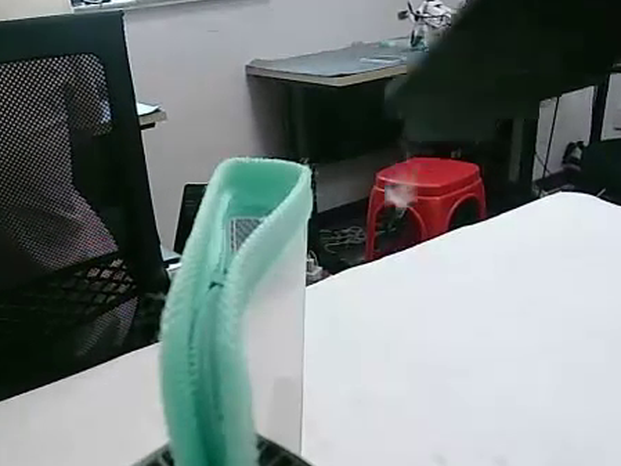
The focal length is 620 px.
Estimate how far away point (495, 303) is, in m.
0.503
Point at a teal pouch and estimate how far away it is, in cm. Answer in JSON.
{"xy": [226, 394], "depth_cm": 11.3}
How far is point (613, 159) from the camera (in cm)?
169.7
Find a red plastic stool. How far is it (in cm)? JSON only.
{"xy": [447, 185], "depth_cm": 184.1}
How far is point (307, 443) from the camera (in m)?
0.388
